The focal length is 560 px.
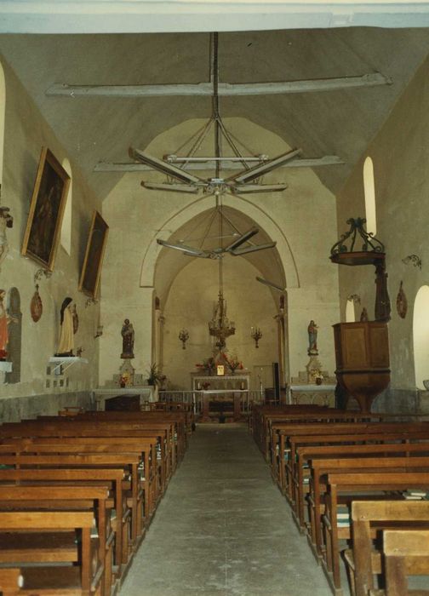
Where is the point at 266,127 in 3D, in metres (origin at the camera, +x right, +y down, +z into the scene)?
(1.58, -5.15, 16.94)

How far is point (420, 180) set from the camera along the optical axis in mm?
9711

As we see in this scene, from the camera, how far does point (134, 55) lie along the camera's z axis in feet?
39.4

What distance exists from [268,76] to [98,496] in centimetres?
1305

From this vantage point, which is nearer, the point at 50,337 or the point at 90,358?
the point at 50,337

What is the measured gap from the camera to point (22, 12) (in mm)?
3115

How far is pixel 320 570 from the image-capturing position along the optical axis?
13.5 feet

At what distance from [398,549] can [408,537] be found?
0.18ft

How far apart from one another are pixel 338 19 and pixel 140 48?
9753 mm

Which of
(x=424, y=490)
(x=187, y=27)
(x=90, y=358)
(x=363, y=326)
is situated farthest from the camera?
(x=90, y=358)

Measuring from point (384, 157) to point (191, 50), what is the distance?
5.15 m

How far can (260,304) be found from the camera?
24.0 m

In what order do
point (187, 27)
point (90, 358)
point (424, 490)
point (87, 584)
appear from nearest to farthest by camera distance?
point (87, 584)
point (187, 27)
point (424, 490)
point (90, 358)

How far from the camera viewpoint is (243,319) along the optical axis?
78.6 feet

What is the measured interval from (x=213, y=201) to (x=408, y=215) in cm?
790

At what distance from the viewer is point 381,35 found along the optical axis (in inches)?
383

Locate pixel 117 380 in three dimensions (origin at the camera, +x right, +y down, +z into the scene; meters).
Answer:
(-2.78, 2.36, 16.17)

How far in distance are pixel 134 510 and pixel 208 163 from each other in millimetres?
11721

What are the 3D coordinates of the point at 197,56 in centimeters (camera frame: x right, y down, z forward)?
(-42, -580, 1349)

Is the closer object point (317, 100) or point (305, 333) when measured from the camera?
point (317, 100)

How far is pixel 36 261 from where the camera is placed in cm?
1012

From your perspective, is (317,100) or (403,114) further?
(317,100)

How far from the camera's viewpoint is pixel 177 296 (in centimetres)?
2383
